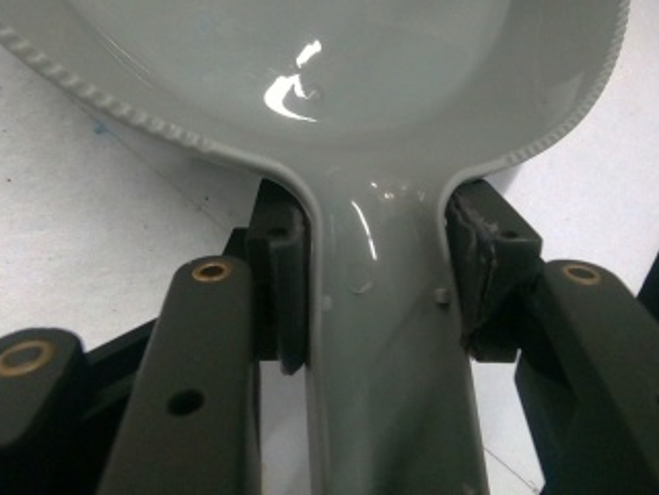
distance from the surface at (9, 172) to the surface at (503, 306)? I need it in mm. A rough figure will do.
109 mm
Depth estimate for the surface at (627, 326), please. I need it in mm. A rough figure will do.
63 mm
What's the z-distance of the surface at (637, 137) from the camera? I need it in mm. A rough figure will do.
161 mm
